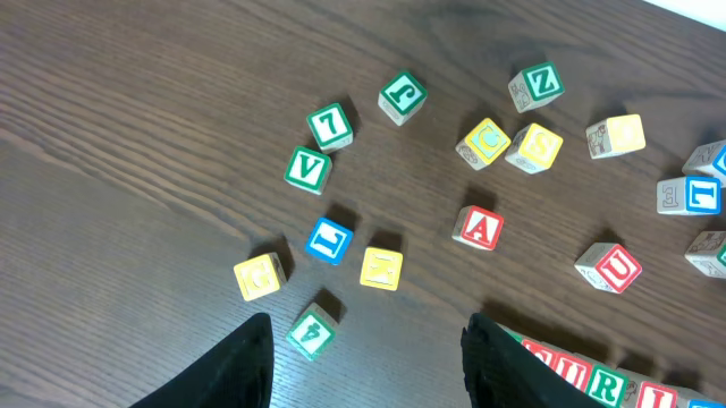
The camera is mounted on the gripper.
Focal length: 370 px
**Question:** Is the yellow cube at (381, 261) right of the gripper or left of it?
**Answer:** right

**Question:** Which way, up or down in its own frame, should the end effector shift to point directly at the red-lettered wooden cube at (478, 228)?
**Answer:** down

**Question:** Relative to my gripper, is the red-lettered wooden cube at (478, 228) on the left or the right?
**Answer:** right

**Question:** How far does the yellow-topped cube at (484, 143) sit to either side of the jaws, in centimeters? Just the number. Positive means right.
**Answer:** 9.9

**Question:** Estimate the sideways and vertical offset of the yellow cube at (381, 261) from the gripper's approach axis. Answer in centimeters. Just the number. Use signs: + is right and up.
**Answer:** [1.3, -9.9]

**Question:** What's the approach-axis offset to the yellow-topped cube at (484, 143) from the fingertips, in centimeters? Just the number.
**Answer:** 22.6

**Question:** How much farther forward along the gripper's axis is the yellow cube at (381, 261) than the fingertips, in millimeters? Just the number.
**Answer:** 175

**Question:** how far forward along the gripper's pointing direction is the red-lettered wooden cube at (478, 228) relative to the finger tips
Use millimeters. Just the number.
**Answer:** 190

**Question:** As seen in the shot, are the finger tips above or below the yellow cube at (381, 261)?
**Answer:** below

